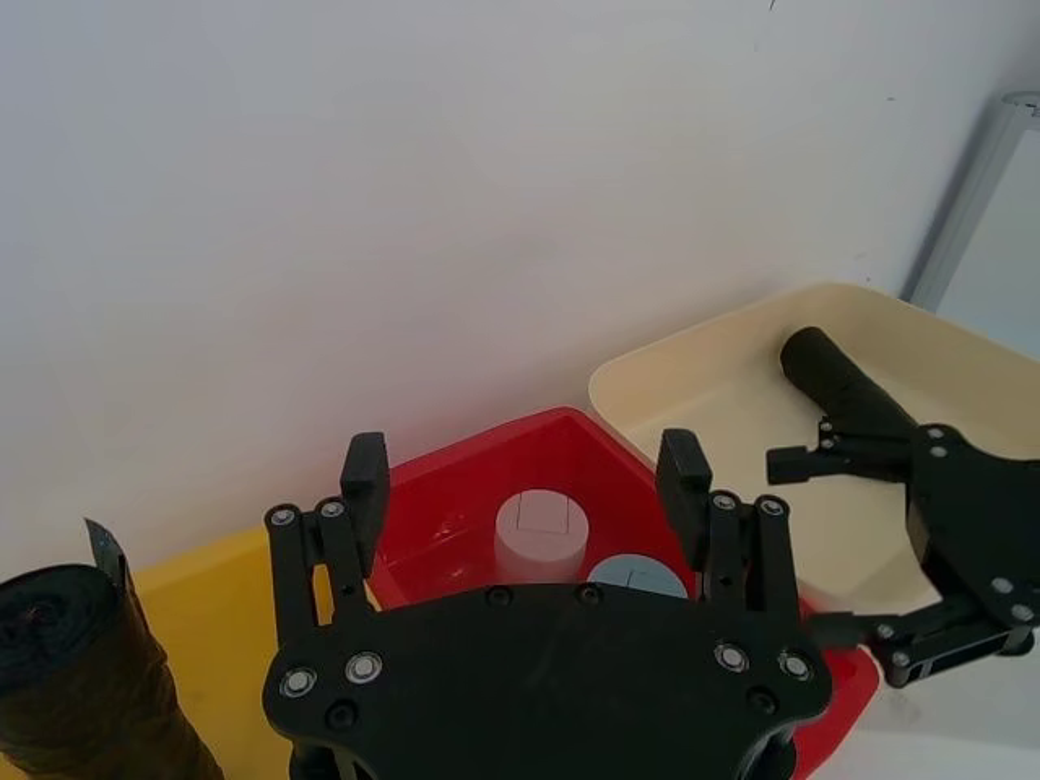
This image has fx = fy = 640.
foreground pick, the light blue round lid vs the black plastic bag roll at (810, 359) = The light blue round lid
